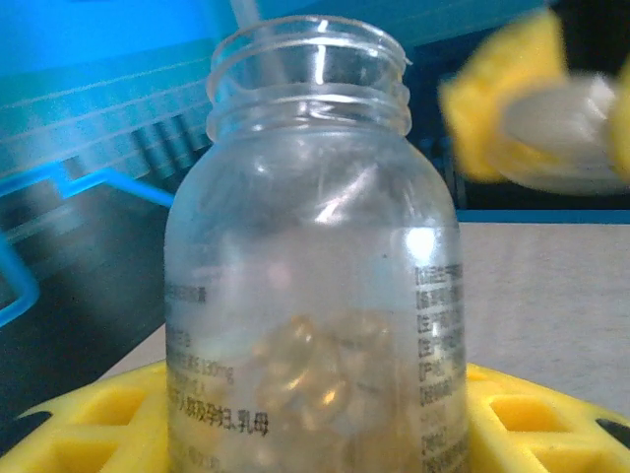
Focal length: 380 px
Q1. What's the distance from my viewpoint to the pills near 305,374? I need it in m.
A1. Approximately 0.047 m.

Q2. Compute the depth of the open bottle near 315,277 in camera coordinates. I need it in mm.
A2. 49 mm, roughly.

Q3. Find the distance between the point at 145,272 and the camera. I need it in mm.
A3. Around 610 mm.

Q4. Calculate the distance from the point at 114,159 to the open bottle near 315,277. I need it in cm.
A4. I get 60.9 cm.

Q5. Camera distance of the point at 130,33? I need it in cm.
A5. Looks like 57.7 cm.

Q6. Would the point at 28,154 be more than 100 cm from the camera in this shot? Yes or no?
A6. No.

